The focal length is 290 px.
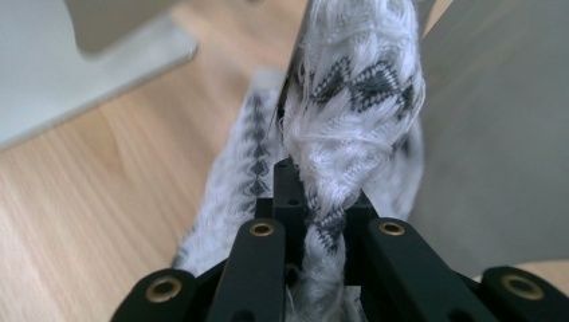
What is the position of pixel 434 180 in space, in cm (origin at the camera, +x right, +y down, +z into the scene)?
(8.5, 1.1, 16.5)

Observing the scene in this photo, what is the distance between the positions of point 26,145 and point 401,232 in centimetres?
14.6

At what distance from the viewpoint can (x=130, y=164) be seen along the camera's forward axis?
4.99 inches

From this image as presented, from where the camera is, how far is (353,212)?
0.256 feet

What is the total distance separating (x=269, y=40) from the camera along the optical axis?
0.185 m

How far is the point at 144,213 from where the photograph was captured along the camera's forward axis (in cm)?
11.9

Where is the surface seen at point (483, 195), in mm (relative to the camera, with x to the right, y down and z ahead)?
(116, 20, 169)

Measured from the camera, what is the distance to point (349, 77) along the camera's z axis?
0.254 feet

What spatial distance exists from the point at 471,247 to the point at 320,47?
0.129m

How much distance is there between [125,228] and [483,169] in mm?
197

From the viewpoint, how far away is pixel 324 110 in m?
0.081

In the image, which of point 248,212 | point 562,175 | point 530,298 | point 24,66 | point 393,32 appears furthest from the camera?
point 562,175

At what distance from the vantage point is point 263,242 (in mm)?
66

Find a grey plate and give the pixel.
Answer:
[483,134]

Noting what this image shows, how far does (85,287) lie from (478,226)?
0.184 meters

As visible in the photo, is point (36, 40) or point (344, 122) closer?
point (344, 122)

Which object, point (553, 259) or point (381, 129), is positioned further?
point (553, 259)

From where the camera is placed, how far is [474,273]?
13.4 centimetres
